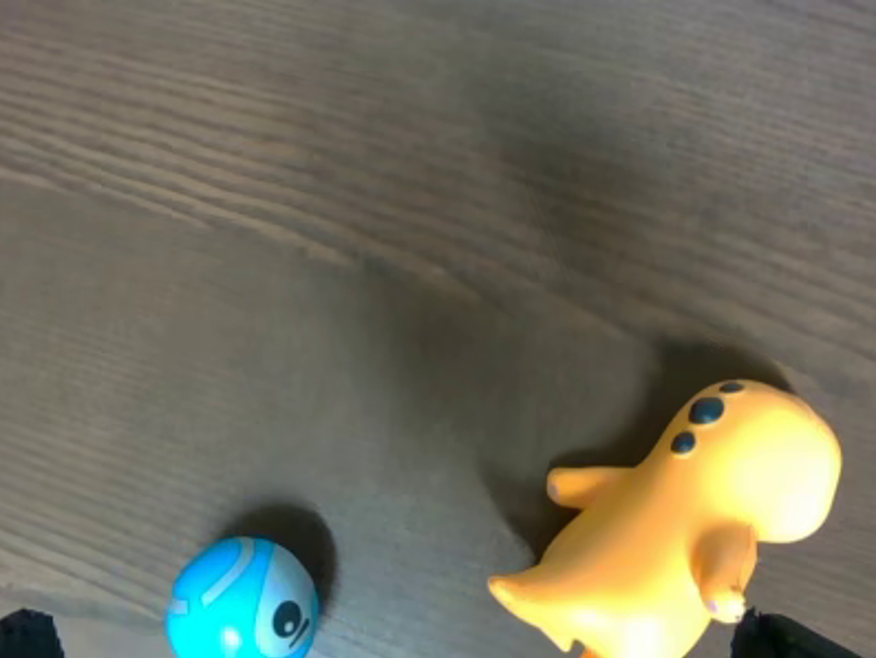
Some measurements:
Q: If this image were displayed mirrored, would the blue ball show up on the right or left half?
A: right
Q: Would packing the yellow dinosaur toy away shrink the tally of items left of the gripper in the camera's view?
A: no
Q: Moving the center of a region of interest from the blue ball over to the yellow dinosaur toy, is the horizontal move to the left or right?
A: right
